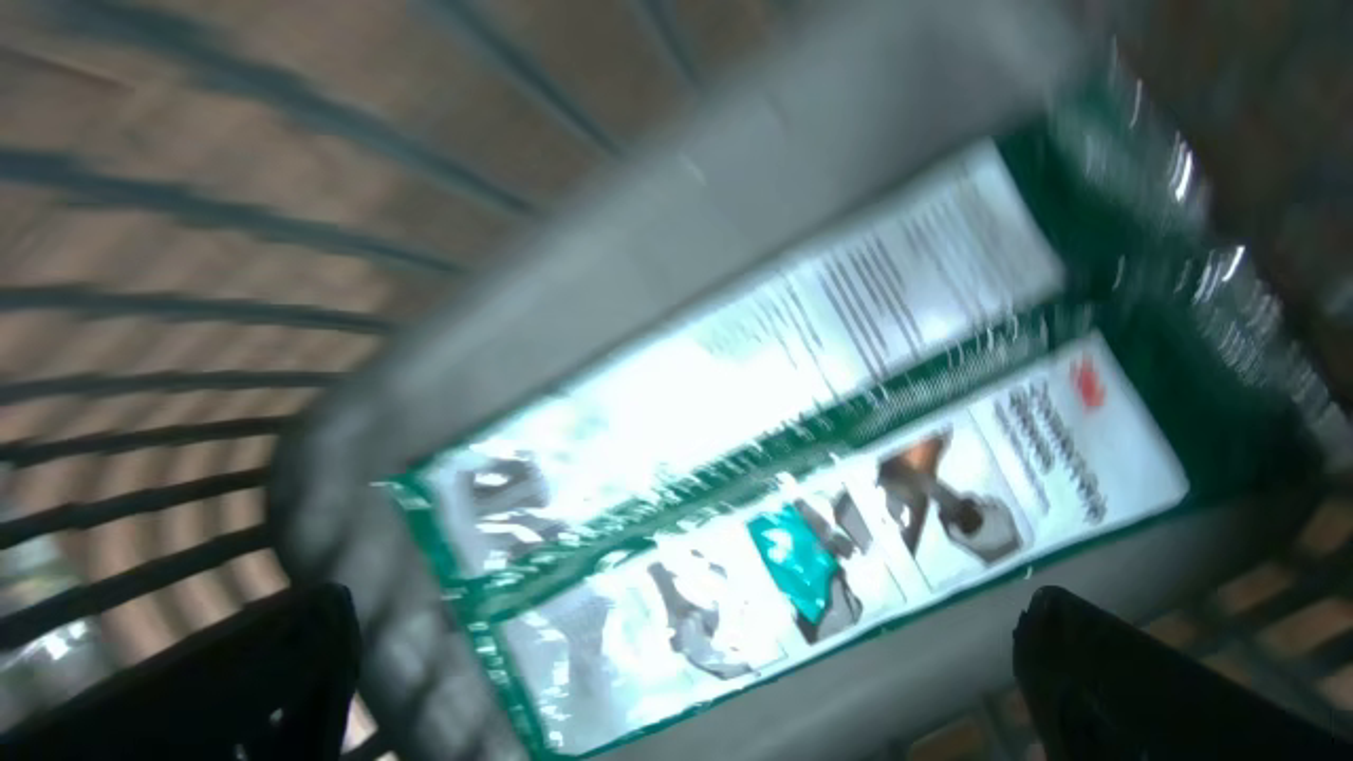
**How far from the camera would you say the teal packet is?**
about 233 mm

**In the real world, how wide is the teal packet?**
about 133 mm

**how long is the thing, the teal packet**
about 310 mm

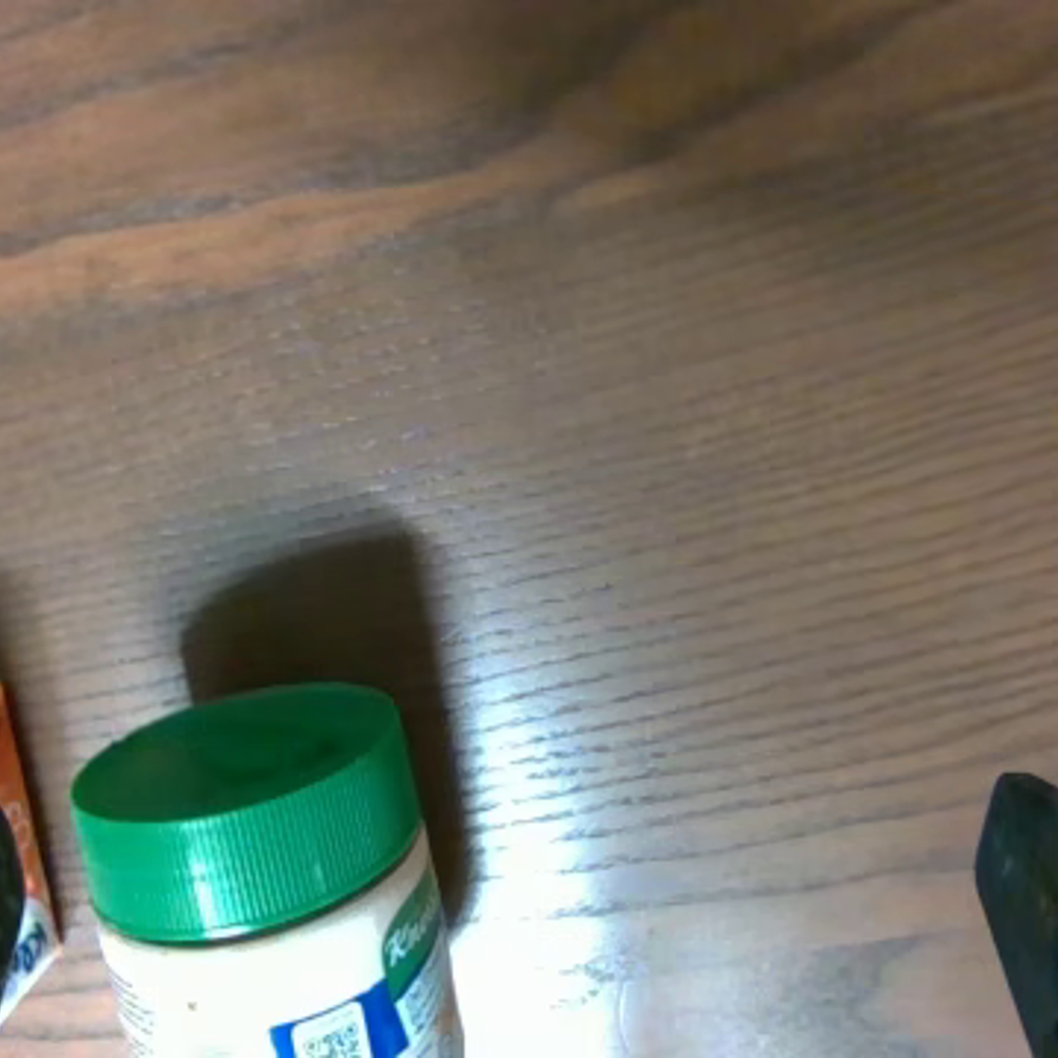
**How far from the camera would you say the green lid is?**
about 161 mm

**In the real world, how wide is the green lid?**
about 59 mm

